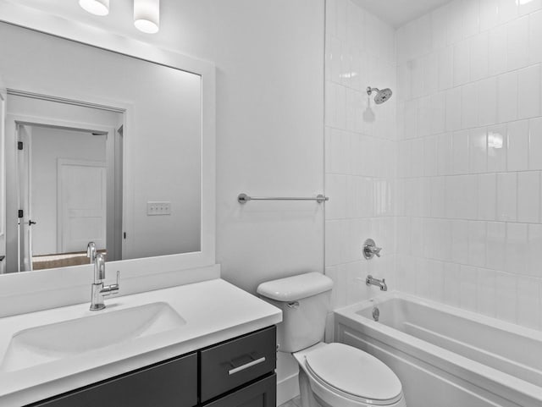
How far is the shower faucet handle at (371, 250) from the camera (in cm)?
212.1
